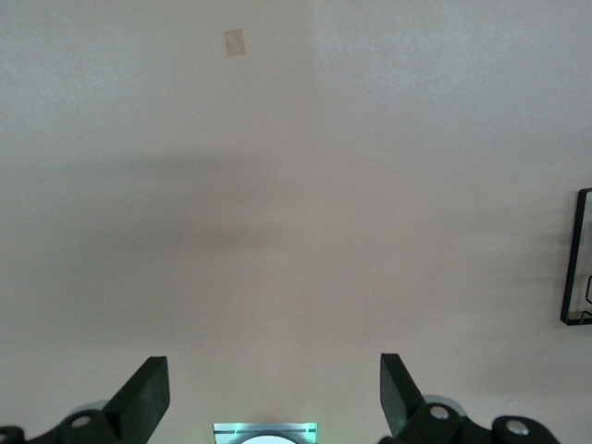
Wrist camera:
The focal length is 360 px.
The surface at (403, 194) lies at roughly 518 millimeters from the camera.
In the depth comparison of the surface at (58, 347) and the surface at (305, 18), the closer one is the surface at (305, 18).
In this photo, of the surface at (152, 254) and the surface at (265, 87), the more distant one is the surface at (152, 254).
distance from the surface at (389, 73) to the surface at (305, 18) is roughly 127 millimeters
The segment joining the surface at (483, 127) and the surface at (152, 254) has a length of 517 millimeters.
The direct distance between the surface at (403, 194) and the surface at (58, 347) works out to 631 millimeters.
